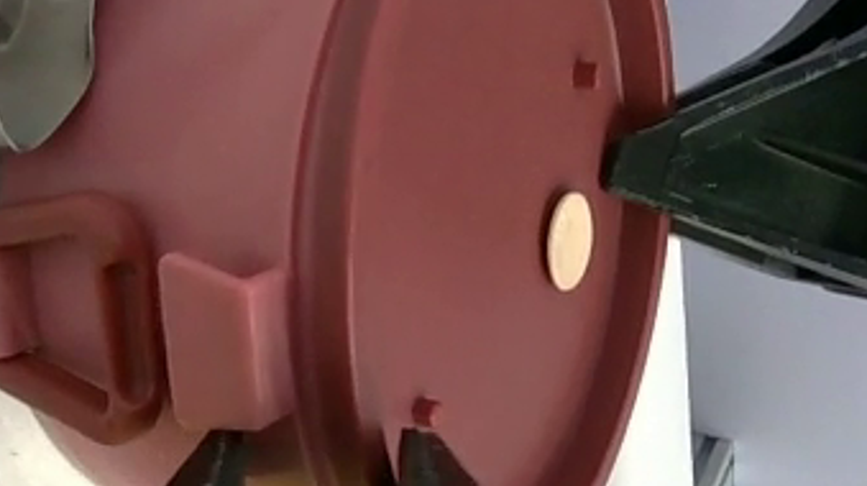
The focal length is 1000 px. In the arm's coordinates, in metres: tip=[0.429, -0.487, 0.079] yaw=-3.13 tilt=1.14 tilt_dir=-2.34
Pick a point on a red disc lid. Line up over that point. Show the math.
Red disc lid: at (474, 280)
Where the gripper would land: (61, 400)
Error right in the image ~ 0.043 m
Error up in the image ~ 0.022 m
Image right, in the arm's axes = (cos(yaw), sin(yaw)) = (cos(-3.13), sin(-3.13)) = (-1.000, -0.012)
Image up, in the arm's axes = (-sin(yaw), cos(yaw)) = (0.012, -1.000)
Move = error right * image right + error up * image up = 0.043 * (-1.000, -0.012) + 0.022 * (0.012, -1.000) = (-0.043, -0.023) m
Goal = tip + move = (0.429, -0.487) + (-0.043, -0.023) = (0.386, -0.510) m
Distance to move = sqrt((-0.043)**2 + (-0.023)**2) = 0.049 m
Lined up before the move (within 0.02 m)? 0.049 >= 0.02, so no
